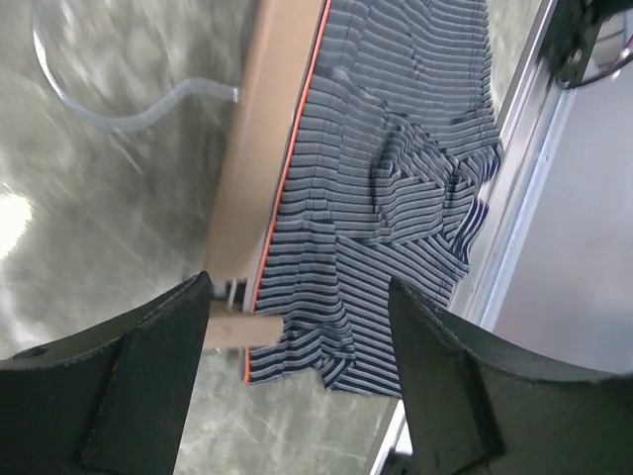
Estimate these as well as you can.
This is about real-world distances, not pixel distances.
As the crow flies, the point at [502, 215] to the point at [469, 287] is 0.08 meters.
The additional distance from the camera to the point at [189, 448], beyond the point at [224, 278], is 0.03 meters.
The point at [312, 322] has a depth from the camera of 0.25 meters.
From the viewpoint of this photo, the point at [131, 374] is 0.08 meters away.
The distance from the point at [131, 374] to the point at [224, 278] is 0.12 meters.
The camera's distance to the point at [469, 287] comes out to 0.36 meters.
From the look of it, the point at [126, 362] is 0.08 meters from the camera.
Taking depth into account, the point at [189, 448] and the point at [312, 322] are 0.11 meters apart.
